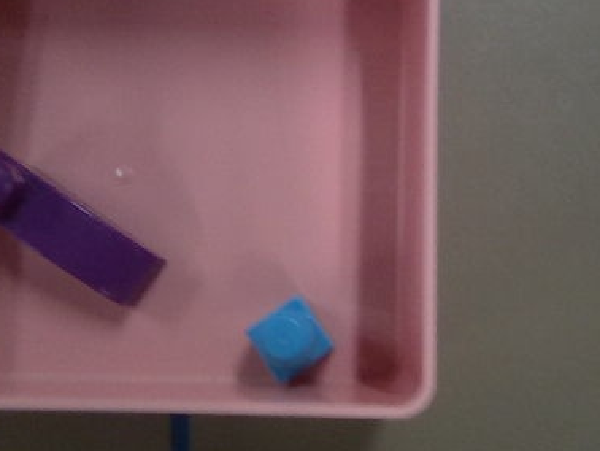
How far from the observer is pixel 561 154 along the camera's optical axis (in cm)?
39.7

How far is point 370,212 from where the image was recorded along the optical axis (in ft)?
1.309

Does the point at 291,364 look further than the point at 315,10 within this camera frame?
No

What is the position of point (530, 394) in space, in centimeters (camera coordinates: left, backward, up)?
(-12.1, -37.5, -8.9)

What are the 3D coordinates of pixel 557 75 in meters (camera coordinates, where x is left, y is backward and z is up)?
(-0.146, -0.406, 0.085)

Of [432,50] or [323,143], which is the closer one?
[432,50]

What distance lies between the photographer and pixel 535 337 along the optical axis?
38.0 centimetres

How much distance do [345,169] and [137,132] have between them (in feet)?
0.387

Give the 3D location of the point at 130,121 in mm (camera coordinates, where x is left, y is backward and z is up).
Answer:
(94, -421, 58)

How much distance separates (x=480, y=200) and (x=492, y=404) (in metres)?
0.109

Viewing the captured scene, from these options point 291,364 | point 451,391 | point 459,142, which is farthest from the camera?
point 459,142

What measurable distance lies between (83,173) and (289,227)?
0.118 meters

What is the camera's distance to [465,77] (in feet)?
1.345

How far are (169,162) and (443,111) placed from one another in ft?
0.510

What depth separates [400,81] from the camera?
0.411 meters

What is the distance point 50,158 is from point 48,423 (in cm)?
14.3

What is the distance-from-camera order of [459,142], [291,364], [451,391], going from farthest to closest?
[459,142] > [451,391] > [291,364]

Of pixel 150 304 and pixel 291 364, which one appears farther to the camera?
pixel 150 304

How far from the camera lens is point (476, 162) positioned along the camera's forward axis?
40.0 cm

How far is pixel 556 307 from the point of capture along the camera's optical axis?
1.253 ft

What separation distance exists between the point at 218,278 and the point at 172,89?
4.37 inches

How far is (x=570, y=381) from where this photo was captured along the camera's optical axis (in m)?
0.374

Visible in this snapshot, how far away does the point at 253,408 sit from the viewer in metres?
0.290
